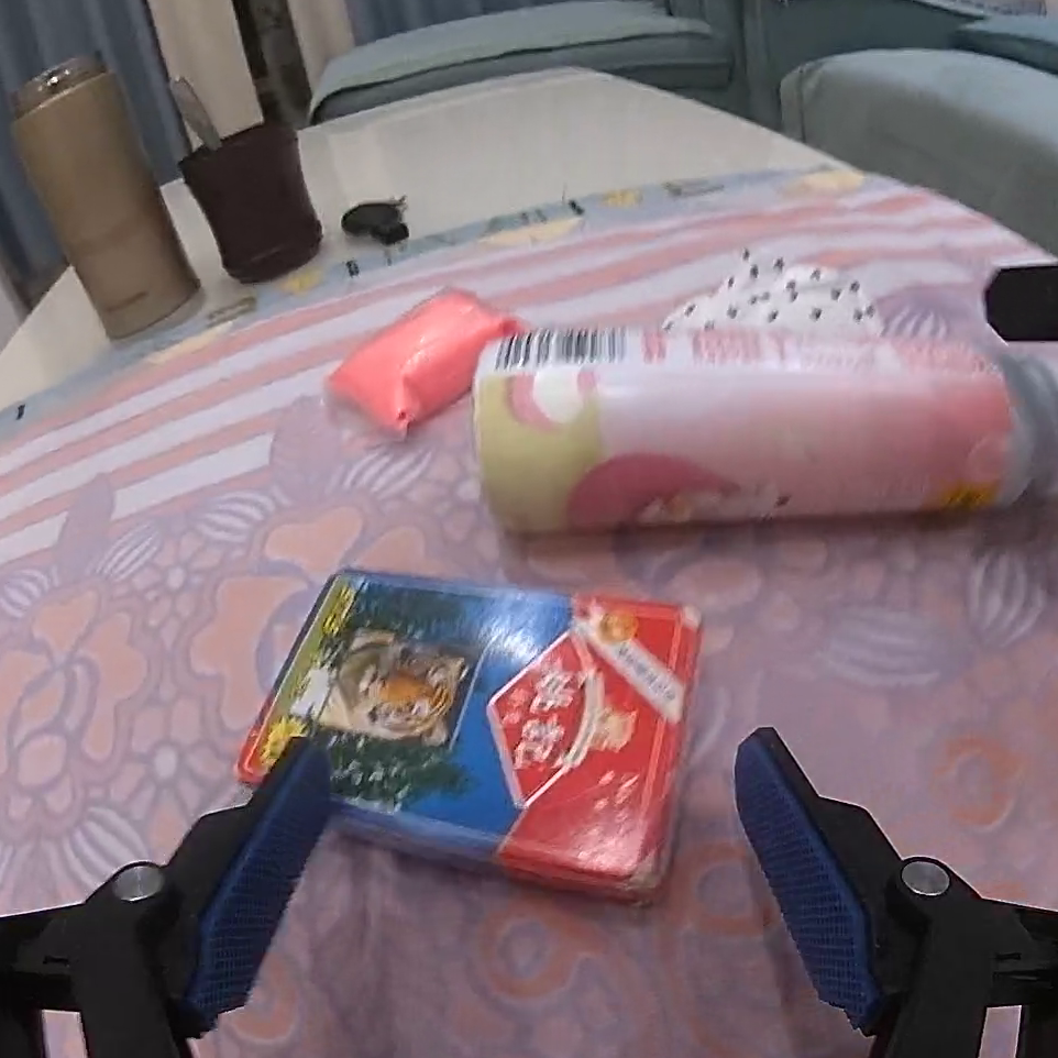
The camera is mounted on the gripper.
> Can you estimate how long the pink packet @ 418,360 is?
It comes to about 60 millimeters.
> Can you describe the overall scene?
A gripper with two jaws reaches over a table covered by a patterned pinkish cloth, with a red and blue box showing a tiger between the jaws. Behind it are a pink cylindrical container on its side and a small pink packet, with a tumbler and a dark cup farther back. Blue-green upholstered seating and curtains are in the background.
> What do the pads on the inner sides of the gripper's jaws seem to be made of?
They seem to be made of textured blue rubber or soft plastic.
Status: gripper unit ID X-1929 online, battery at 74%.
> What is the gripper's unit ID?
X-1929
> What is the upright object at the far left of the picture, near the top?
A tan tumbler
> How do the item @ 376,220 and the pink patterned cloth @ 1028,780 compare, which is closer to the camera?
The pink patterned cloth.
